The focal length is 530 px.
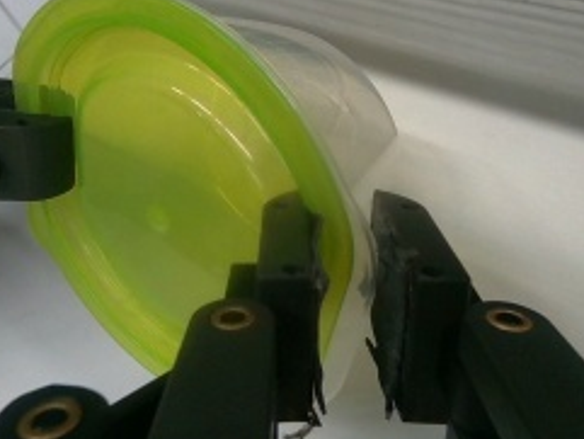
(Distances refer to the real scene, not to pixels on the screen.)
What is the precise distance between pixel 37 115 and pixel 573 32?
0.648ft

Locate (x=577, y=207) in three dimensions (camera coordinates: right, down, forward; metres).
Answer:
(0.092, -0.004, 0.170)

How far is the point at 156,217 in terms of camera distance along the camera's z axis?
0.143m

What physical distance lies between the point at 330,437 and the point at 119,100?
116mm

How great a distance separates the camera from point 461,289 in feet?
0.248

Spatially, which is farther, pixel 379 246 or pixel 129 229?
pixel 129 229

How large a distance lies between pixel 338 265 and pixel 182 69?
57 mm

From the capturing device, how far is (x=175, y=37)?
107 mm

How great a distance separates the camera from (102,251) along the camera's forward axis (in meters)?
0.161

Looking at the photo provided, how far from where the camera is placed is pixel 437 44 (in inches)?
8.65

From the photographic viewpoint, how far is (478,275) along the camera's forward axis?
166 mm

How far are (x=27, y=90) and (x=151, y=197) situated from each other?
0.147 feet

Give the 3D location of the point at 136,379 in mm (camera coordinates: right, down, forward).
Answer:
(-55, 56, 185)

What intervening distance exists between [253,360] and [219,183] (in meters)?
0.069

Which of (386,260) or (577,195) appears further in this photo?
(577,195)

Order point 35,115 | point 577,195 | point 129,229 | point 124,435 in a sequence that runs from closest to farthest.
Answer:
point 124,435, point 35,115, point 129,229, point 577,195

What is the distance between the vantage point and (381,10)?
0.778ft

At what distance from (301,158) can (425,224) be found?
0.085 feet

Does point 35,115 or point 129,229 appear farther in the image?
point 129,229

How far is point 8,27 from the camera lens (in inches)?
12.62

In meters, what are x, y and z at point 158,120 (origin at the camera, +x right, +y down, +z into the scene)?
(-0.033, -0.024, 0.128)

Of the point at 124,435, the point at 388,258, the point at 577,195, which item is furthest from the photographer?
the point at 577,195

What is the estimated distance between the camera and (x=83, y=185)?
0.153 meters
